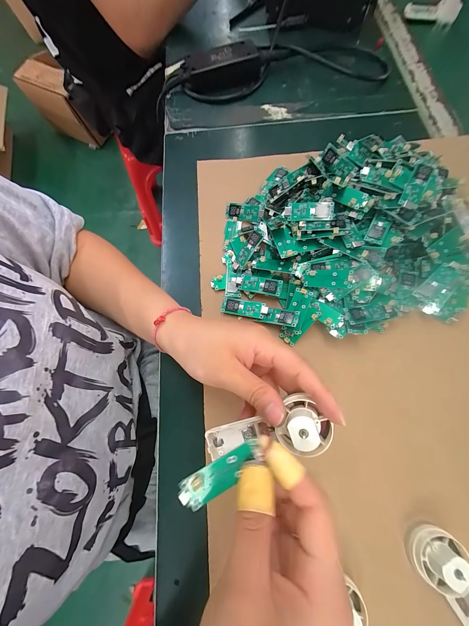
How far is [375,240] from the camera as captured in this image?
0.845ft

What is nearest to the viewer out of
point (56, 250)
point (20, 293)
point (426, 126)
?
point (20, 293)

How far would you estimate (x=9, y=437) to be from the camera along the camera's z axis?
0.14 meters

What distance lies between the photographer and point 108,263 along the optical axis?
26.2 centimetres

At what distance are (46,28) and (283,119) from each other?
0.59 m

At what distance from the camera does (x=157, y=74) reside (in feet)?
2.11

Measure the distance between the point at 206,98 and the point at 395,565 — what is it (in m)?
0.61

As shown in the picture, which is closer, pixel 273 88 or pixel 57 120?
pixel 273 88

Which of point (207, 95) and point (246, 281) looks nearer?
point (246, 281)

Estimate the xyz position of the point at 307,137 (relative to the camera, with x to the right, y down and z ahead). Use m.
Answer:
(0.117, -0.275, 0.382)

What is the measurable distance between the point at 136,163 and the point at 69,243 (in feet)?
2.49

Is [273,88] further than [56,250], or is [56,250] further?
[273,88]

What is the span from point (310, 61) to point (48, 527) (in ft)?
2.09

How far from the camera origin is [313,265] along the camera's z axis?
26.3 cm

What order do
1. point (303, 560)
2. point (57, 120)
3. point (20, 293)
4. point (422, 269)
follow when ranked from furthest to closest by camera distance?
point (57, 120), point (422, 269), point (20, 293), point (303, 560)

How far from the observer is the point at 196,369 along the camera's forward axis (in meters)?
0.17

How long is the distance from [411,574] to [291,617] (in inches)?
6.92

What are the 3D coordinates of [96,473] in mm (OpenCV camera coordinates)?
(-107, 126, 182)

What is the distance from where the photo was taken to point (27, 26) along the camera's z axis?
162.7 centimetres

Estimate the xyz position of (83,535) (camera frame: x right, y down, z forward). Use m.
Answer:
(-0.108, 0.160, 0.166)

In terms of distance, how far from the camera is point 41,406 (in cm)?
15.8

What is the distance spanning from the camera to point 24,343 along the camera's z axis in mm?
156

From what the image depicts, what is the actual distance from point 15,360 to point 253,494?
16.5 cm
